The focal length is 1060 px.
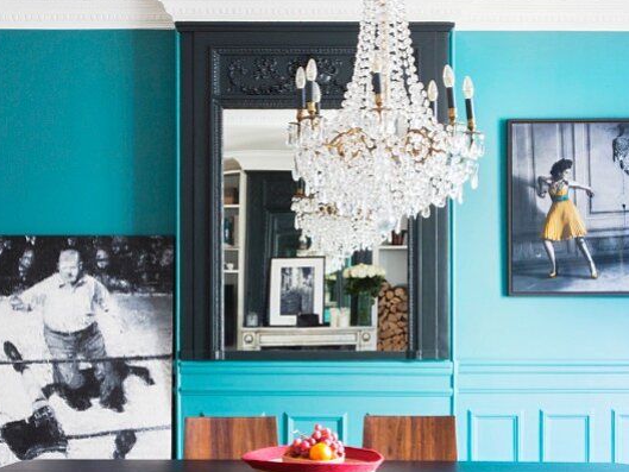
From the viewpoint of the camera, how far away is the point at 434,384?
506 centimetres

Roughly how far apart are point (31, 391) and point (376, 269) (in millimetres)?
1741

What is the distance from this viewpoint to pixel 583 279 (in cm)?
515

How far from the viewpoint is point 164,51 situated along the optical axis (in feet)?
17.3

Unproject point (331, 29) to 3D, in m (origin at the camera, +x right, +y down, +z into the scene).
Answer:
(0.08, -0.99, 5.16)

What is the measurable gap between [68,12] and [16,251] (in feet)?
3.88

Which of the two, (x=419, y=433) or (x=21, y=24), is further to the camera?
(x=21, y=24)

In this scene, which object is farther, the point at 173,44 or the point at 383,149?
the point at 173,44

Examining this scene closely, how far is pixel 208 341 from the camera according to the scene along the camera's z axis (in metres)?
5.08

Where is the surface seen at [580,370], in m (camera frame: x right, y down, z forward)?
(1.30, 0.66, 5.14)

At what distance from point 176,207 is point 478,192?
1477mm

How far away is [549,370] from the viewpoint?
203 inches

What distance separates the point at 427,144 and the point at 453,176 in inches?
5.4

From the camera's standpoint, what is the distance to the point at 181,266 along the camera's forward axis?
16.8 feet

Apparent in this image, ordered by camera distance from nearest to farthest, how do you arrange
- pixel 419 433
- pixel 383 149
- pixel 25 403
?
pixel 383 149 < pixel 419 433 < pixel 25 403

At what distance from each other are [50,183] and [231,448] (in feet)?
5.91

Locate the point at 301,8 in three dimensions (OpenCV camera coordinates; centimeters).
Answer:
(-6, -108, 516)

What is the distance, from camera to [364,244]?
5049 millimetres

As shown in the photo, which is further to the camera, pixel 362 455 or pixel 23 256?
pixel 23 256

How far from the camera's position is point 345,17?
516cm

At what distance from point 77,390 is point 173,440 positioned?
51 cm

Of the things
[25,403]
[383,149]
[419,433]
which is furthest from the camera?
[25,403]

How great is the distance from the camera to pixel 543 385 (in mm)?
5145
